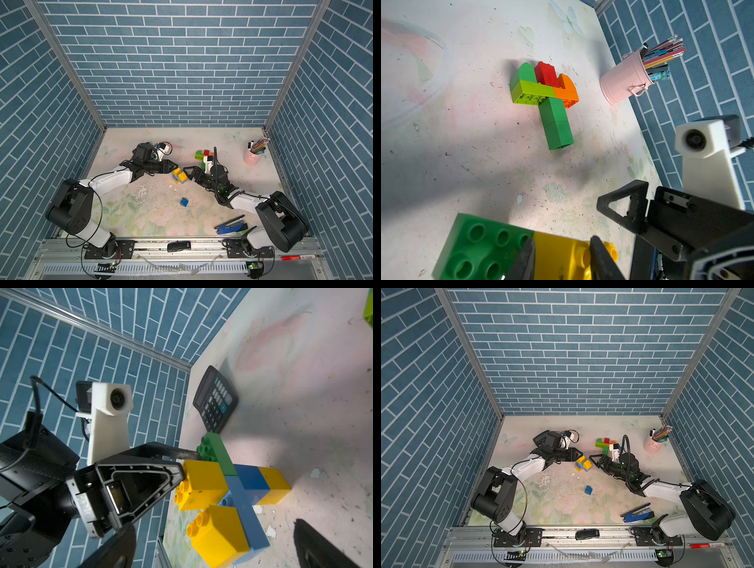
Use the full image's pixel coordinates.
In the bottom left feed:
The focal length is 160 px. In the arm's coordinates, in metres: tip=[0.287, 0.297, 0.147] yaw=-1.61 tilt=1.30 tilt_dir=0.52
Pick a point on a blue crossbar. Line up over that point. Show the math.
Blue crossbar: pixel (246, 510)
Spot straight below the gripper: (339, 529)
Offset right in the picture: about -0.026 m
Offset up in the picture: about 0.013 m
Picture right, in the arm's axes = (cos(yaw), sin(yaw)) = (cos(-1.61), sin(-1.61)) = (-0.039, -0.999)
Picture up, in the arm's axes = (-sin(yaw), cos(yaw)) = (0.999, -0.039)
Move = offset right * picture right + offset up * picture up = -0.026 * (-0.039, -0.999) + 0.013 * (0.999, -0.039) = (0.014, 0.025) m
New position = tip + move = (0.287, 0.297) + (0.014, 0.025) = (0.301, 0.322) m
Length of the move = sqrt(0.014^2 + 0.025^2) = 0.029 m
Lined up to begin with (within 0.02 m)? 0.029 >= 0.02, so no
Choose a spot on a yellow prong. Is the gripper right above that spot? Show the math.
Yellow prong: pixel (202, 483)
Spot straight below the gripper: (339, 529)
Offset right in the picture: about -0.035 m
Offset up in the picture: about 0.033 m
Picture right, in the arm's axes = (cos(yaw), sin(yaw)) = (cos(-1.61), sin(-1.61)) = (-0.039, -0.999)
Picture up, in the arm's axes = (-sin(yaw), cos(yaw)) = (0.999, -0.039)
Move = offset right * picture right + offset up * picture up = -0.035 * (-0.039, -0.999) + 0.033 * (0.999, -0.039) = (0.034, 0.034) m
New position = tip + move = (0.287, 0.297) + (0.034, 0.034) = (0.321, 0.331) m
Length of the move = sqrt(0.034^2 + 0.034^2) = 0.048 m
Lined up (within 0.02 m)? 0.048 >= 0.02, so no
